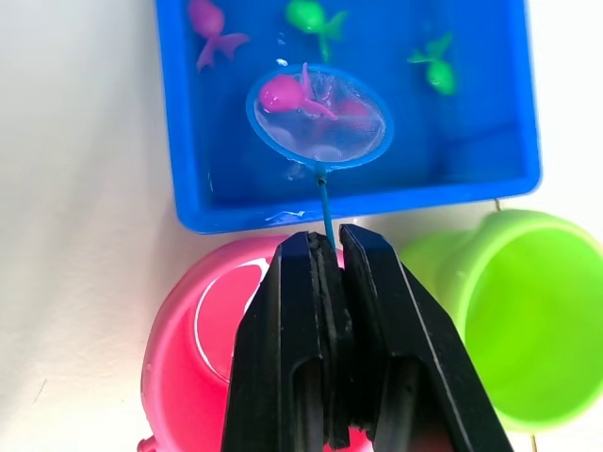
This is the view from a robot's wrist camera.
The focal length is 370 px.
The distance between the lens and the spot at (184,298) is 152 mm.
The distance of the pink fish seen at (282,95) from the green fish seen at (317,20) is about 75 mm.
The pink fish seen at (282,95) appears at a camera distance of 184 mm.
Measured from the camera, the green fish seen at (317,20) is 224 mm away.
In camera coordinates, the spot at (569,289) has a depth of 209 mm.
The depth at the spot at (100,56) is 214 mm.
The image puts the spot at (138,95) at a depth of 216 mm.
